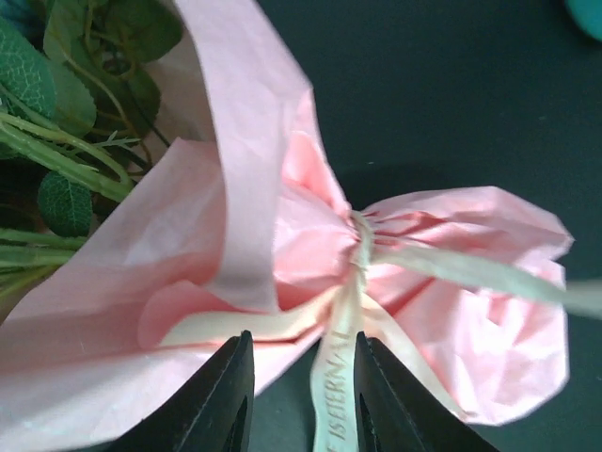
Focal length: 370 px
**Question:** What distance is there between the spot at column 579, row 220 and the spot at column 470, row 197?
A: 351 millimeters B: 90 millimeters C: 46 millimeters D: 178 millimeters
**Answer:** D: 178 millimeters

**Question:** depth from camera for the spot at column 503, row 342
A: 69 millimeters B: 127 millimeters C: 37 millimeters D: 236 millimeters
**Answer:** D: 236 millimeters

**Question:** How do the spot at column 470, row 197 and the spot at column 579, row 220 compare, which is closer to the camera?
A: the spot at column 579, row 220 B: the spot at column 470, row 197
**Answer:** B: the spot at column 470, row 197

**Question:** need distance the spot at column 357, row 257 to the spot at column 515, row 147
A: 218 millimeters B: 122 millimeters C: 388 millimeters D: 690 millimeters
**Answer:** A: 218 millimeters

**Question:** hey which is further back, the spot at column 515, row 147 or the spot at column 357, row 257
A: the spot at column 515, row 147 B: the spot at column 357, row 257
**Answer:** A: the spot at column 515, row 147

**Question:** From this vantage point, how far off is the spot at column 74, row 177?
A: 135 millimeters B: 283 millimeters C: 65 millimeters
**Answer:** A: 135 millimeters

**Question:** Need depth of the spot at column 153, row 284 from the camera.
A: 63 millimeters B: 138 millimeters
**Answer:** B: 138 millimeters

